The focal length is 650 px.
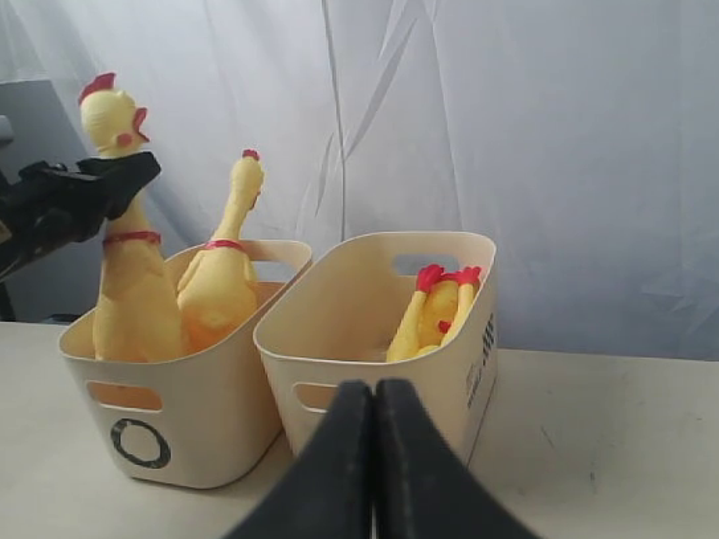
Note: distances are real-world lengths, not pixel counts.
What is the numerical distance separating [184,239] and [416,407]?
0.940m

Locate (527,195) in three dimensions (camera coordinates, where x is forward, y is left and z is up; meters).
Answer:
(0.747, -0.194, 0.086)

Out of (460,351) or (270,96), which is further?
(270,96)

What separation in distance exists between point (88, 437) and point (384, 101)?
489 millimetres

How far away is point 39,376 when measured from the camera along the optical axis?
0.838 meters

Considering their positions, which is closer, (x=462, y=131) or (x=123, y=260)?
(x=123, y=260)

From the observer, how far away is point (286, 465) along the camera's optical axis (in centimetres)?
60.1

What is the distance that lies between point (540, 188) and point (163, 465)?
1.592 ft

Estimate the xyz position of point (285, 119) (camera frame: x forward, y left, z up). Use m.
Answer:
(0.820, 0.093, 0.188)

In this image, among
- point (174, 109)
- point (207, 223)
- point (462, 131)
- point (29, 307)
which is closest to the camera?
point (462, 131)

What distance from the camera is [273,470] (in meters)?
0.597

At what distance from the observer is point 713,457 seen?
20.59 inches

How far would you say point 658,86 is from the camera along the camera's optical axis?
25.26 inches

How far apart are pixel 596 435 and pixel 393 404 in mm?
518

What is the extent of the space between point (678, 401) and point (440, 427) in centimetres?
24.1

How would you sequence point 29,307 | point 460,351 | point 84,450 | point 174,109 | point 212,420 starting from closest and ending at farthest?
point 460,351 → point 212,420 → point 84,450 → point 174,109 → point 29,307

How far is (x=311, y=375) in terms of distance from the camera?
19.36 inches

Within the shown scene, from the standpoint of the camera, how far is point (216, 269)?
26.00 inches

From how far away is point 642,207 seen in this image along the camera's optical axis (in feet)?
2.315

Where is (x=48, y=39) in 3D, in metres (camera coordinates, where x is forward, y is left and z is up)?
(0.908, 0.427, 0.317)

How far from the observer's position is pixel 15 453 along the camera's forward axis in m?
0.699

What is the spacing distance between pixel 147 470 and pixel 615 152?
1.834 ft
